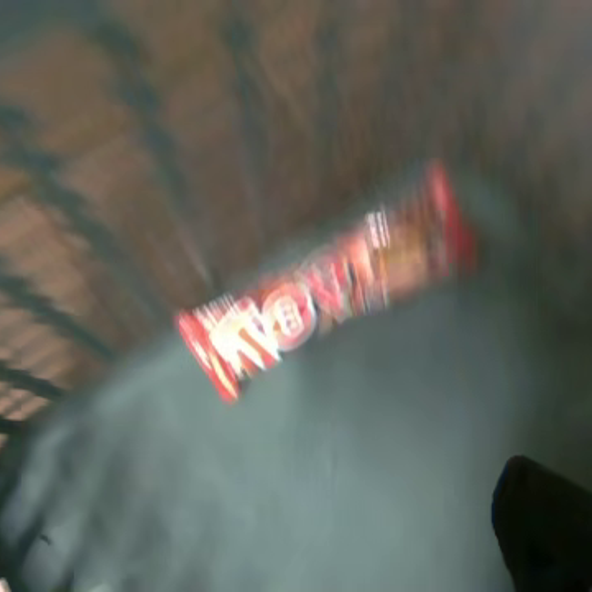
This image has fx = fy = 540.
Measured left/right from the fingertips, the red-brown snack packet near (405,247) sits 100 millimeters to the right.
The fingertips would come level with the red-brown snack packet near (405,247) after a forward move of 224 millimeters.
